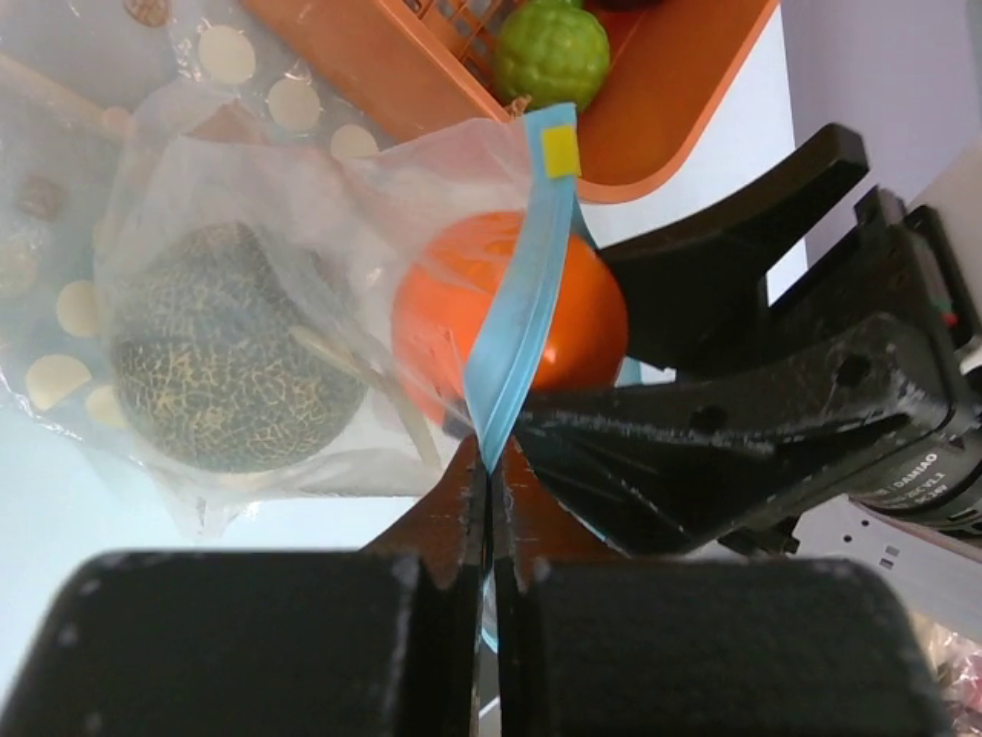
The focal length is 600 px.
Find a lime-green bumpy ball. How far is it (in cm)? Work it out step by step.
Pixel: (554, 49)
Opposite edges: (496, 52), (610, 59)
Size in pixels = √((610 - 496)² + (59 - 52)²) = 114 px
Physical size ≈ 7.1 cm
Distance = focal length · physical size / size in pixels = 600 · 7.1 / 114 = 37.4 cm
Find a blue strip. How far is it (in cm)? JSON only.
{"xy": [510, 344], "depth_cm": 13.2}
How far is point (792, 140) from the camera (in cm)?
62.9
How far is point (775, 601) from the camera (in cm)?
3.2
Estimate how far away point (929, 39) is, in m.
0.545
